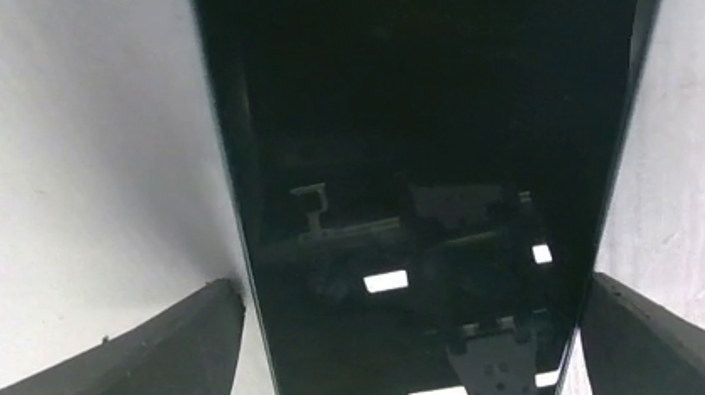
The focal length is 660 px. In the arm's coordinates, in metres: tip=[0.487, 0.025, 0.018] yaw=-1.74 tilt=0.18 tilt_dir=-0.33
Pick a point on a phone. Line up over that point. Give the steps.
Phone: pixel (419, 96)
Spot straight below the gripper: (406, 283)
Gap right in the image ≈ 0.002 m
Gap up in the image ≈ 0.051 m
Image right, in the arm's axes = (cos(yaw), sin(yaw)) = (cos(-1.74), sin(-1.74)) = (-0.168, -0.986)
Image up, in the arm's axes = (-sin(yaw), cos(yaw)) = (0.986, -0.168)
Move = gap right × image right + gap up × image up = 0.002 × (-0.168, -0.986) + 0.051 × (0.986, -0.168) = (0.050, -0.011) m
Goal = tip + move = (0.487, 0.025) + (0.050, -0.011) = (0.537, 0.014) m
Length of the move = √(0.050² + (-0.011)²) = 0.051 m
Lined up before the move (within 0.02 m)? 0.051 ≥ 0.02, so no
